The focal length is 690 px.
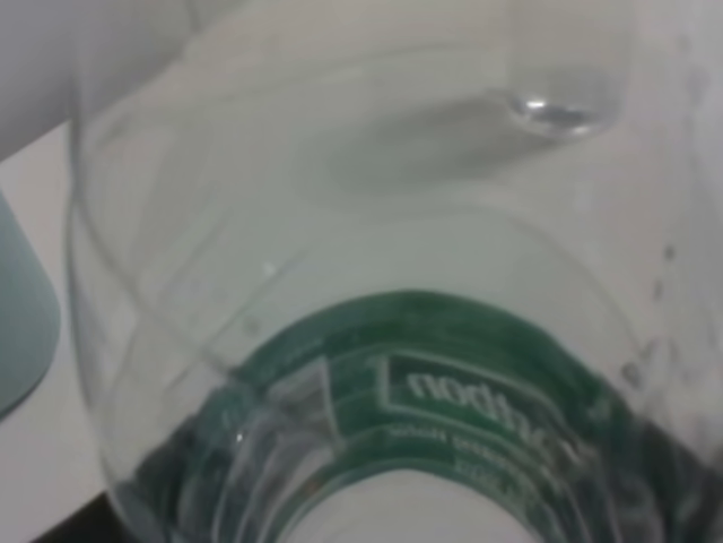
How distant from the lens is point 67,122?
12.91 inches

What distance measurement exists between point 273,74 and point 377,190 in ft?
0.266

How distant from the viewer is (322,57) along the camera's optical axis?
1.023 feet

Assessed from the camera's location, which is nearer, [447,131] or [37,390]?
[37,390]

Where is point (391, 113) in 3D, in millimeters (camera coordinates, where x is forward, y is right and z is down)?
(296, 13, -66)

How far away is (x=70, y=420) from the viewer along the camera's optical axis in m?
0.187

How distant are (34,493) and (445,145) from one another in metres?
0.194

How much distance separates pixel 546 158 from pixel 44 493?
212 mm

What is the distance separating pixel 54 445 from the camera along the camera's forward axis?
181 millimetres

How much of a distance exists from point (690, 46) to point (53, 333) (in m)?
0.298

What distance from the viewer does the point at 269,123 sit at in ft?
0.946

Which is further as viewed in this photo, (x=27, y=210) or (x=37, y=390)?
(x=27, y=210)

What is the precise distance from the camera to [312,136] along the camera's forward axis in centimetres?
28.6

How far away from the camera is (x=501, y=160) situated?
0.917ft

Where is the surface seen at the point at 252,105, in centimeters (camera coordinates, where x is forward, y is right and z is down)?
(29.4, -4.6, -6.9)

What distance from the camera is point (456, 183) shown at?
27.0 centimetres

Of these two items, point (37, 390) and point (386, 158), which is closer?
point (37, 390)

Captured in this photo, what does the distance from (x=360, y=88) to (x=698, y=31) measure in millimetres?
167

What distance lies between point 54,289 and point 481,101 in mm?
188

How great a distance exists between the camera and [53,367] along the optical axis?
20.4 centimetres

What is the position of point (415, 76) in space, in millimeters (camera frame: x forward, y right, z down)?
(310, 25, -86)
